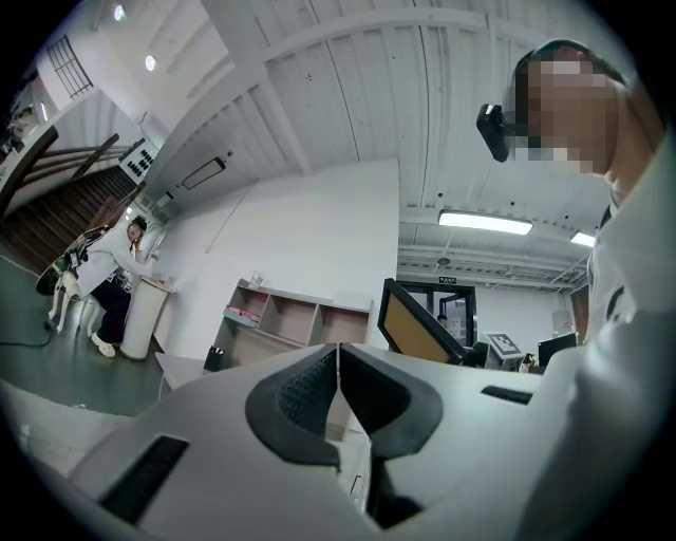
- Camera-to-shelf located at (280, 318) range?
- Around 0.89 m.
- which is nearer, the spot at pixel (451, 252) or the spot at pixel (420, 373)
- The spot at pixel (420, 373).
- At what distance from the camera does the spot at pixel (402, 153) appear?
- Around 1.32 m.
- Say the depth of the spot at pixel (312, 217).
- Around 1.24 m.
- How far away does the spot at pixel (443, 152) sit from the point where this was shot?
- Around 1.19 m.
